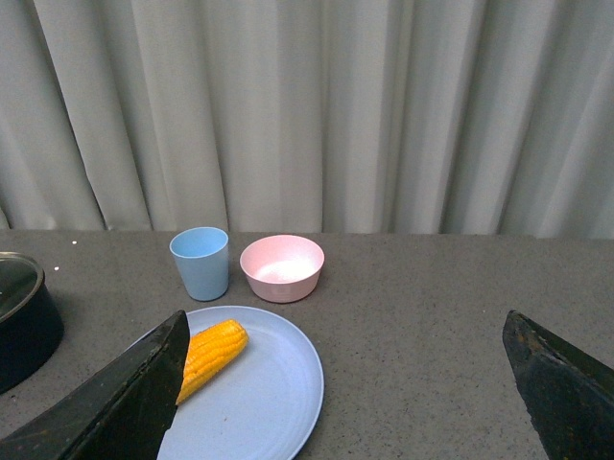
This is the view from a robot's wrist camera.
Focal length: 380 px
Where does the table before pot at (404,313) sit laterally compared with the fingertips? 0.120 m right.
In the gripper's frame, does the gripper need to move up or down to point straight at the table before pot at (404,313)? Down.
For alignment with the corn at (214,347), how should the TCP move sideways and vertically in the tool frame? 0.107 m left, then 0.237 m down.
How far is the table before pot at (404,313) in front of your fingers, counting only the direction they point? Approx. 0.313 m.
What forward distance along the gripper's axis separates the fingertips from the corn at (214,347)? Approx. 0.214 m.
